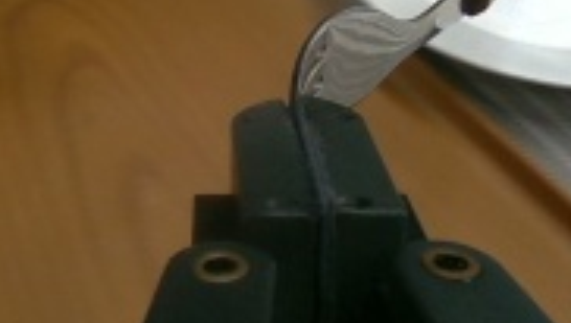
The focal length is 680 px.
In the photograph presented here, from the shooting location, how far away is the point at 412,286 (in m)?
0.07

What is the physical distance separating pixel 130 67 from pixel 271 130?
0.671ft

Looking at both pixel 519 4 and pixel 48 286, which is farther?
pixel 519 4

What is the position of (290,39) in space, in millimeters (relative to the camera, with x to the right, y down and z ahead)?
(2, -57, 313)

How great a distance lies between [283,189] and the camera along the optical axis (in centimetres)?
8.8

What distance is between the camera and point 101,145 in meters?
0.28

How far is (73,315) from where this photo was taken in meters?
0.23

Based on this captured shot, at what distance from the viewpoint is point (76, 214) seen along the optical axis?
0.26 metres

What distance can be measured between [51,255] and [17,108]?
0.08 metres

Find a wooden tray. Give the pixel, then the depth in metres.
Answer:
[4, 133], 0.279 metres

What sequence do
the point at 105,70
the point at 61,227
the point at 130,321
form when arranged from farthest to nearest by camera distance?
the point at 105,70
the point at 61,227
the point at 130,321

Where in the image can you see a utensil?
(415, 26)

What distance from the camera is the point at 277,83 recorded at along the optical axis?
0.972 feet

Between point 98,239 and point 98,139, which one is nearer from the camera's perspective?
point 98,239

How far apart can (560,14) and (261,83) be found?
137 mm

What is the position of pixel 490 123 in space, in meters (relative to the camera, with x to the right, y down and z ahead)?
(0.079, -0.015, 0.270)

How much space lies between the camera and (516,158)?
0.856ft

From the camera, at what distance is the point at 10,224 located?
25.3 cm
